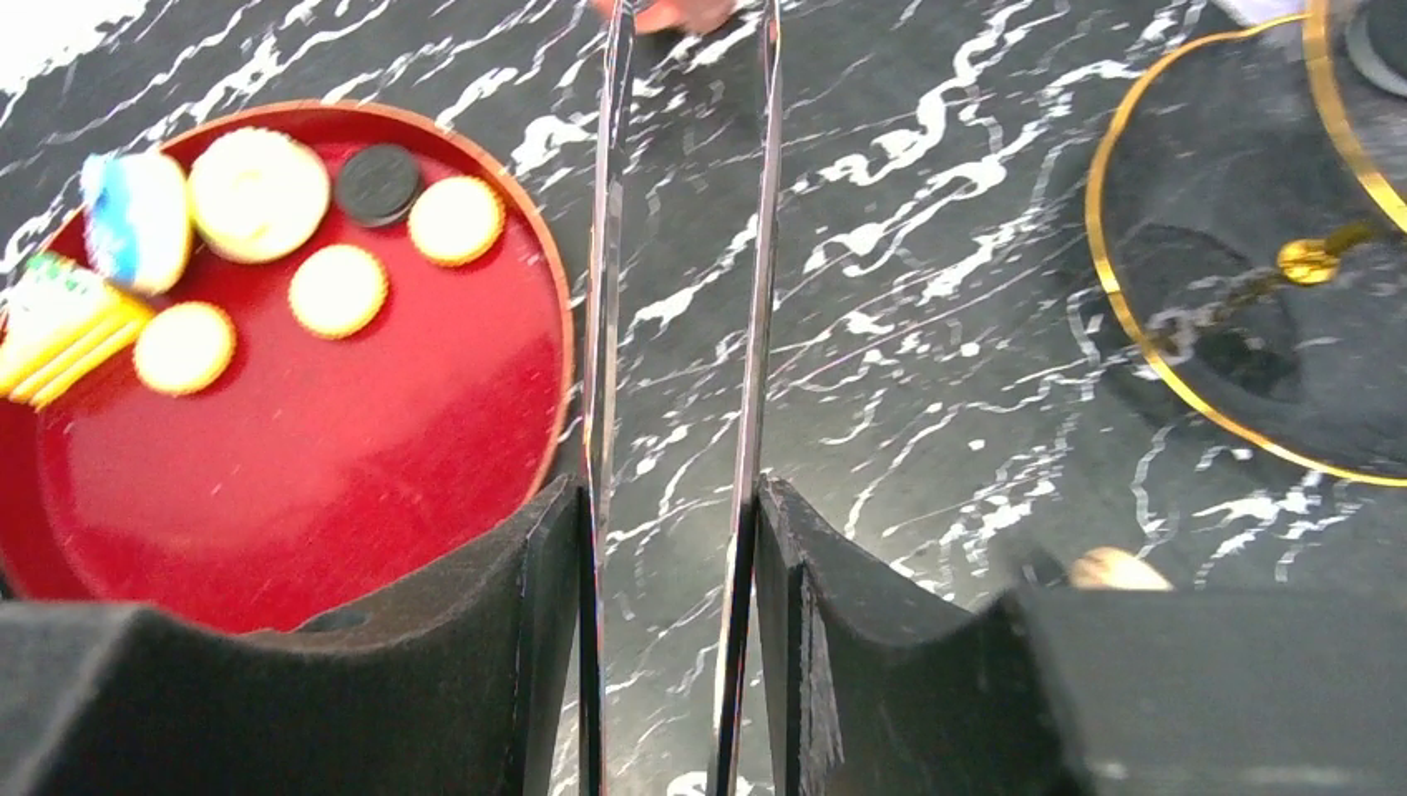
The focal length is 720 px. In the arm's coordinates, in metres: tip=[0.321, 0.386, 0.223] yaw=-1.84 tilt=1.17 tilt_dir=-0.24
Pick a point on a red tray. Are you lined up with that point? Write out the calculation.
Red tray: at (231, 504)
Spot straight below the gripper: (716, 567)
Error right in the image ≈ -0.244 m
Error up in the image ≈ 0.033 m
Image right, in the arm's axes = (cos(yaw), sin(yaw)) = (cos(-1.84), sin(-1.84)) = (-0.266, -0.964)
Image up, in the arm's axes = (-sin(yaw), cos(yaw)) = (0.964, -0.266)
Move = error right × image right + error up × image up = -0.244 × (-0.266, -0.964) + 0.033 × (0.964, -0.266) = (0.097, 0.226) m
Goal = tip + move = (0.321, 0.386) + (0.097, 0.226) = (0.418, 0.612) m
Length of the move = √(0.097² + 0.226²) = 0.246 m
Lined up (within 0.02 m)? 0.246 ≥ 0.02, so no
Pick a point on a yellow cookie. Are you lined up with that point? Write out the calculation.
Yellow cookie: at (339, 281)
Spot straight below the gripper: (716, 567)
Error right in the image ≈ -0.193 m
Error up in the image ≈ 0.147 m
Image right, in the arm's axes = (cos(yaw), sin(yaw)) = (cos(-1.84), sin(-1.84)) = (-0.266, -0.964)
Image up, in the arm's axes = (-sin(yaw), cos(yaw)) = (0.964, -0.266)
Move = error right × image right + error up × image up = -0.193 × (-0.266, -0.964) + 0.147 × (0.964, -0.266) = (0.193, 0.147) m
Goal = tip + move = (0.321, 0.386) + (0.193, 0.147) = (0.514, 0.533) m
Length of the move = √(0.193² + 0.147²) = 0.243 m
Lined up (within 0.02 m)? 0.243 ≥ 0.02, so no
